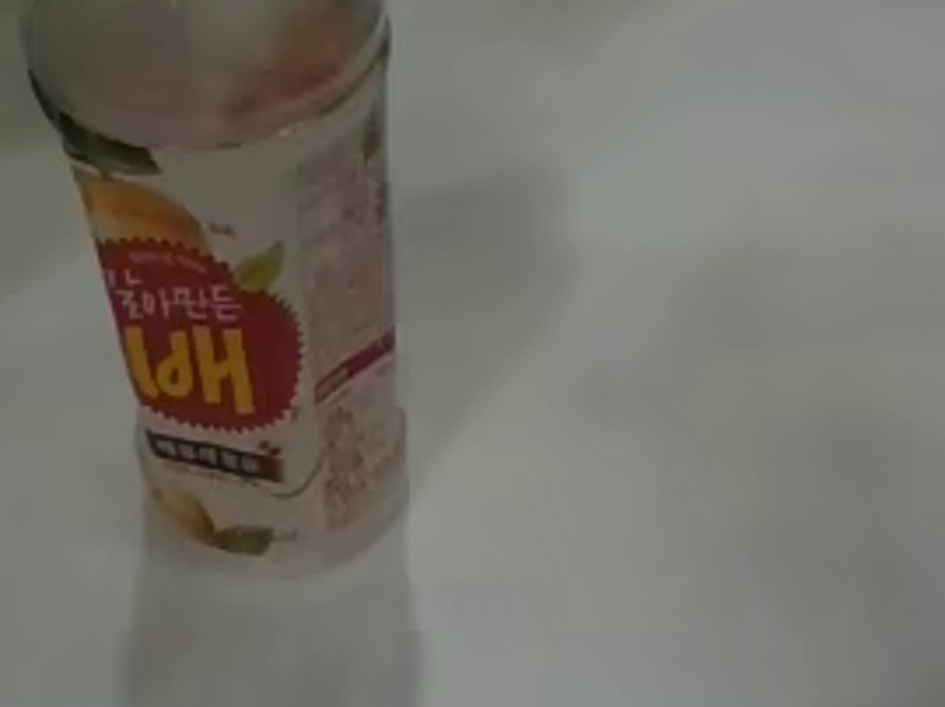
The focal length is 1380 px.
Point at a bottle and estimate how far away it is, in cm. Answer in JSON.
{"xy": [215, 61], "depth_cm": 23.2}
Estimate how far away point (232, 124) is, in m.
0.237
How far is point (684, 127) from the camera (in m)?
0.457
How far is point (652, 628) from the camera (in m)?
0.339
